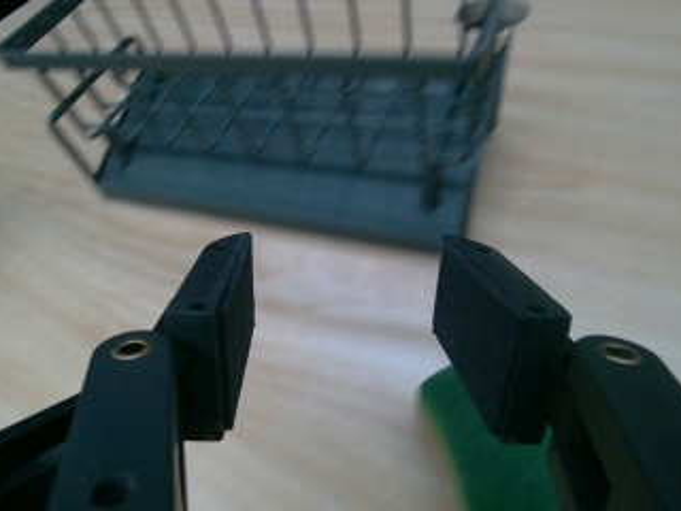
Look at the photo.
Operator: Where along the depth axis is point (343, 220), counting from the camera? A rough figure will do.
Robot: 24 centimetres.
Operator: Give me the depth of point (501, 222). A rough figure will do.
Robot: Close to 24 centimetres.
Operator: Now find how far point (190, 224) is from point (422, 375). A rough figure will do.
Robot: Looks like 16 centimetres.
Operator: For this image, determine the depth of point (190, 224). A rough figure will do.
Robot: Approximately 27 centimetres.
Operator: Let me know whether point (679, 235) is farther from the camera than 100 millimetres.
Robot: Yes
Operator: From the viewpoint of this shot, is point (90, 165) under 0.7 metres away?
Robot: Yes
